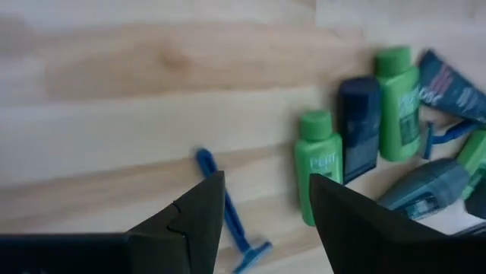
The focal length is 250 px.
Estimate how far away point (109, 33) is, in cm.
13.7
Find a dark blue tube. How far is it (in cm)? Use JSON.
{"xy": [452, 86], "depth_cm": 22.8}
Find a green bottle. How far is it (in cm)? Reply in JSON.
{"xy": [317, 164], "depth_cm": 19.5}
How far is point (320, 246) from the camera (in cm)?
27.8
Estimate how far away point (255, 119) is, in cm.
18.9
